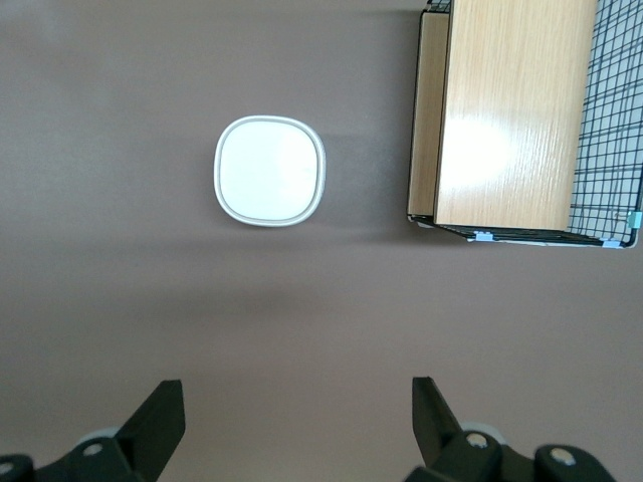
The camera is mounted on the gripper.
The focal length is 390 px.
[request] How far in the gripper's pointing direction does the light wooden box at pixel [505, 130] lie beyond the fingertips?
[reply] 29.7 centimeters from the fingertips.
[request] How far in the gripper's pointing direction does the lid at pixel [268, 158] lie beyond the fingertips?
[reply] 31.6 centimeters from the fingertips.
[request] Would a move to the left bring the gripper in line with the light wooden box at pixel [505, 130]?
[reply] no
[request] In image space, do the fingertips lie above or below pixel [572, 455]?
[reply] In the shot, the fingertips are above pixel [572, 455].
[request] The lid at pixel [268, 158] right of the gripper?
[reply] no
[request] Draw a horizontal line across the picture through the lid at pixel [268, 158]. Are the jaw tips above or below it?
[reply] In the picture, the jaw tips are below the lid at pixel [268, 158].
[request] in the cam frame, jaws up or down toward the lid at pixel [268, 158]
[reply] I'd say up.
